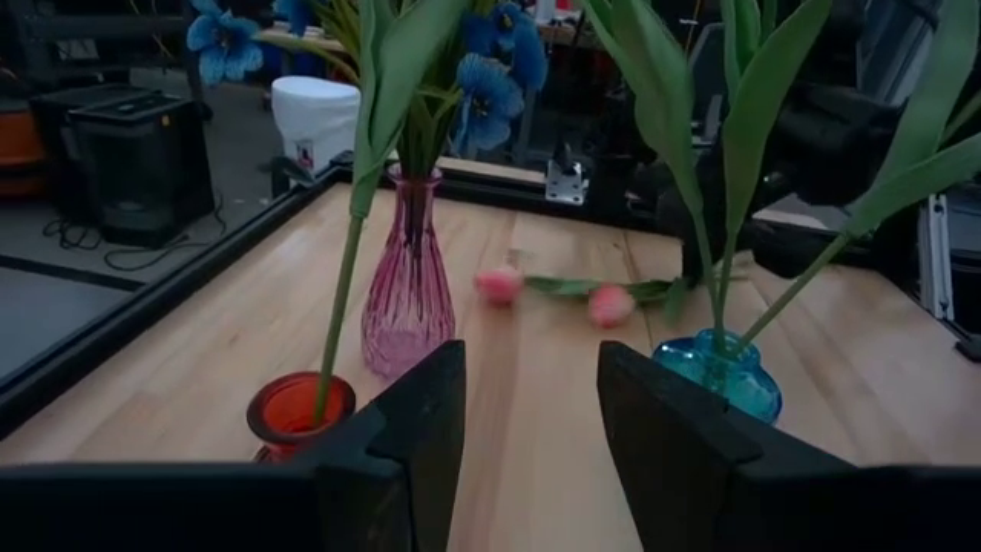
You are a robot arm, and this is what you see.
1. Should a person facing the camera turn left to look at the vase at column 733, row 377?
Yes
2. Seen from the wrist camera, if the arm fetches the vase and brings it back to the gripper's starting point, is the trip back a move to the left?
Yes
